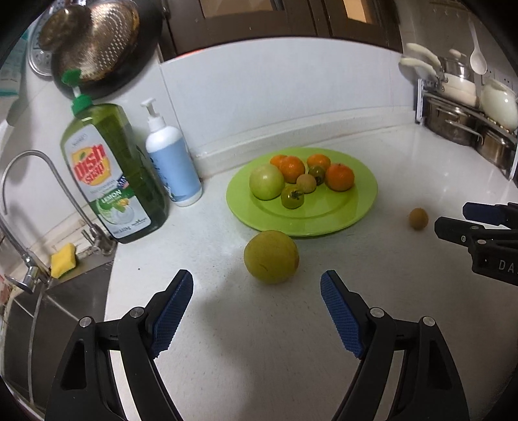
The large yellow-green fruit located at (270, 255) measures 4.8 centimetres across.
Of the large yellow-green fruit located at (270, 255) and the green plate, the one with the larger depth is the green plate.
